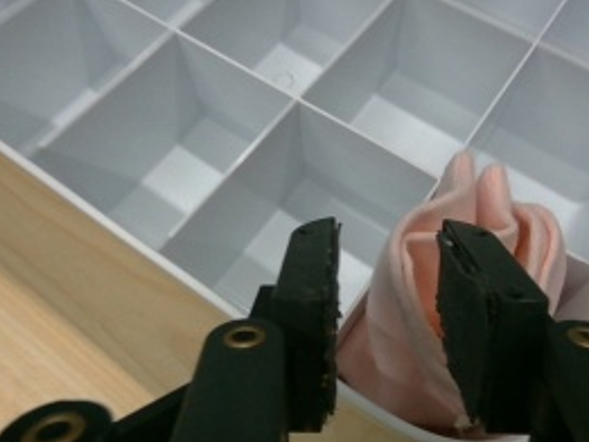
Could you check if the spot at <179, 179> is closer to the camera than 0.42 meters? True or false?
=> true
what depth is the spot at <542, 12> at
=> 0.245 meters
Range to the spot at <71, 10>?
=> 0.234 meters
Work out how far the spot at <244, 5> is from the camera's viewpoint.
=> 0.235 meters
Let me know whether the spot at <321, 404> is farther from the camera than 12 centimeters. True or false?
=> false
